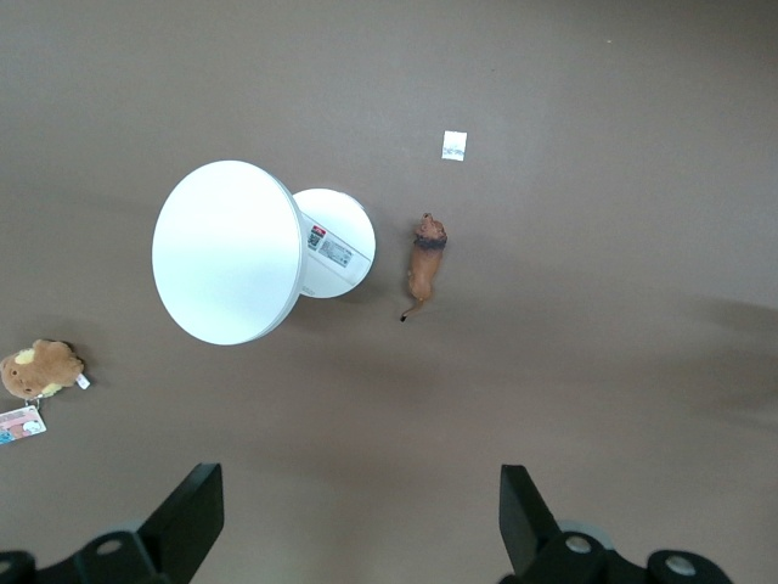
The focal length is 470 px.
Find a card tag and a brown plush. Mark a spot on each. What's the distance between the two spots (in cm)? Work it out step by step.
Card tag: at (22, 422), depth ≈ 58.1 cm
Brown plush: at (37, 371), depth ≈ 53.6 cm
Offset across the image ≈ 8.8 cm
Depth offset = 58.1 - 53.6 = 4.5 cm
Distance = sqrt(offset across the image^2 + depth offset^2) = sqrt(8.8^2 + 4.5^2) = 9.9 cm
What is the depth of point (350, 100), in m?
0.505
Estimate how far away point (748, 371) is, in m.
0.570
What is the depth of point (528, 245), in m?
0.538
